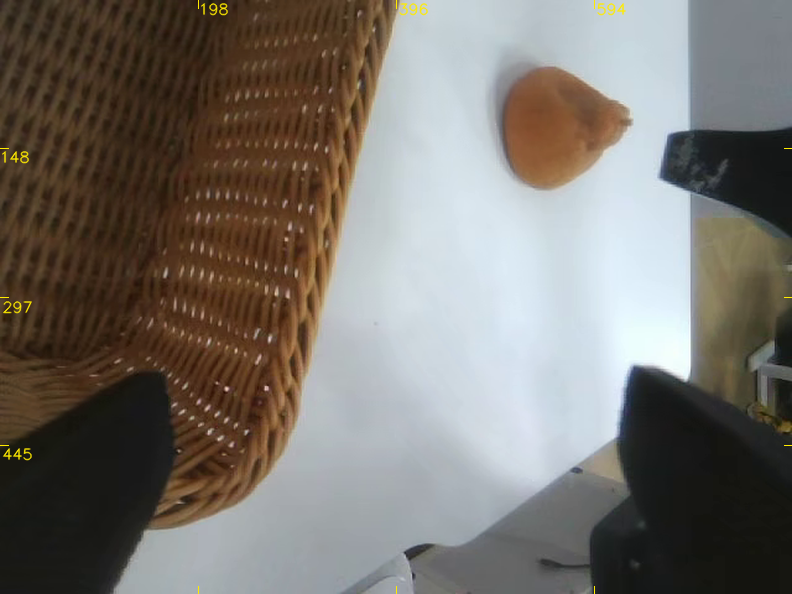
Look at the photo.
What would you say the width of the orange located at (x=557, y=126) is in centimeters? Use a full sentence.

The real-world width of the orange located at (x=557, y=126) is close to 7.6 cm.

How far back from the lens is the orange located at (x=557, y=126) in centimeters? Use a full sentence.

The z-distance from the camera to the orange located at (x=557, y=126) is 42.1 cm.

